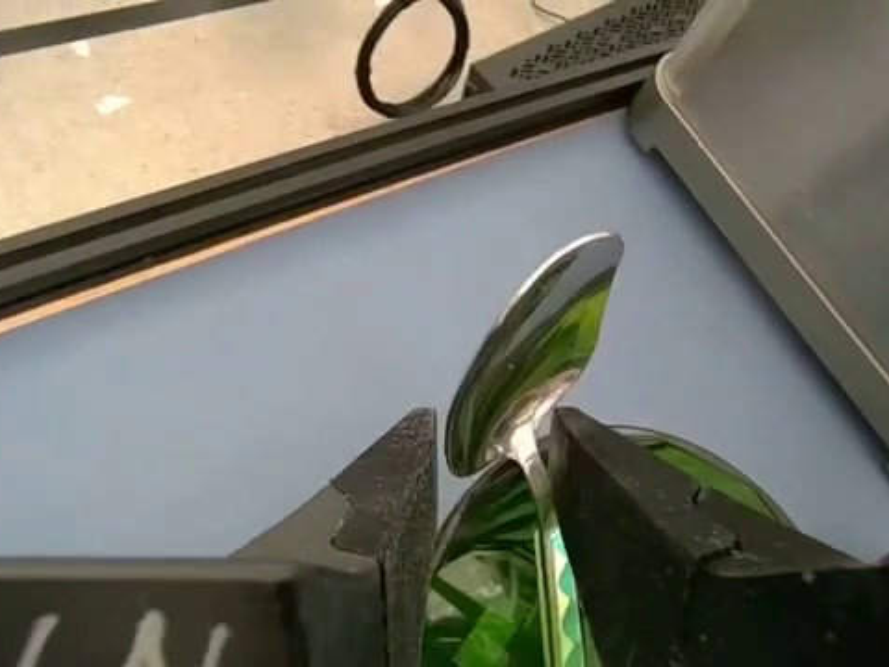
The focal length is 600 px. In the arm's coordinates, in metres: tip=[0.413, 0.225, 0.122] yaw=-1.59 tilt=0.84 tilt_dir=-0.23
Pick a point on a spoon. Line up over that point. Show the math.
Spoon: pixel (539, 352)
Spot straight below the gripper: (480, 455)
Offset right in the picture ≈ 0.009 m
Offset up in the picture ≈ 0.017 m
Picture right, in the arm's axes = (cos(yaw), sin(yaw)) = (cos(-1.59), sin(-1.59)) = (-0.019, -1.000)
Picture up, in the arm's axes = (-sin(yaw), cos(yaw)) = (1.000, -0.019)
Move = offset right * picture right + offset up * picture up = 0.009 * (-0.019, -1.000) + 0.017 * (1.000, -0.019) = (0.017, -0.009) m
Goal = tip + move = (0.413, 0.225) + (0.017, -0.009) = (0.430, 0.216) m
Length of the move = sqrt(0.017^2 + (-0.009)^2) = 0.019 m
Lined up before the move (within 0.02 m)? 0.019 < 0.02, so yes
